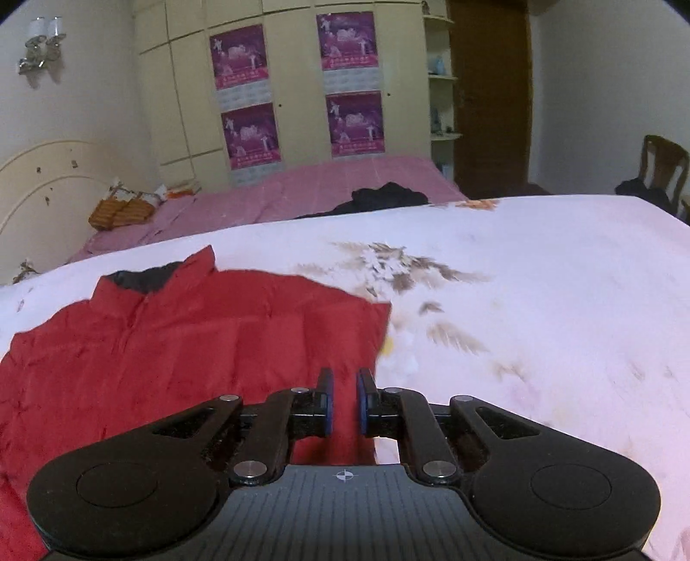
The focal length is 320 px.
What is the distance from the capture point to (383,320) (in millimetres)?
257

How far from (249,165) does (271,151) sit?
193 mm

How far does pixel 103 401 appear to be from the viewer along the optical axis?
0.211 meters

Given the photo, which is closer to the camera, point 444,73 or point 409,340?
point 409,340

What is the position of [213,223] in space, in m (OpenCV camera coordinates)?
(-0.605, -0.336, 1.330)

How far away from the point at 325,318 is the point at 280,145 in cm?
216.7

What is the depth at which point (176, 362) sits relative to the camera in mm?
244

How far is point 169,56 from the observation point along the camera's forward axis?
1517mm

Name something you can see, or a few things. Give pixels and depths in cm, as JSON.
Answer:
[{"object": "white floral bedspread", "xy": [539, 302], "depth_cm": 28.1}]

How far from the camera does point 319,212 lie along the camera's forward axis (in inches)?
46.87

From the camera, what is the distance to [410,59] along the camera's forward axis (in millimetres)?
1735

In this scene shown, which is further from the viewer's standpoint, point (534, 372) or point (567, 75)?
point (567, 75)

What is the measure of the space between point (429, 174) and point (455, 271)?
50.79 inches

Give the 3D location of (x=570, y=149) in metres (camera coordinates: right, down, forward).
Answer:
(1.921, -1.281, 2.075)

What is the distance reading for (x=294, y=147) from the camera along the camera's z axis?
6.859ft

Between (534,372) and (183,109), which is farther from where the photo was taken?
(183,109)

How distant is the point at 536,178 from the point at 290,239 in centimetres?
324.6

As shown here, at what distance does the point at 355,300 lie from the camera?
0.285 metres
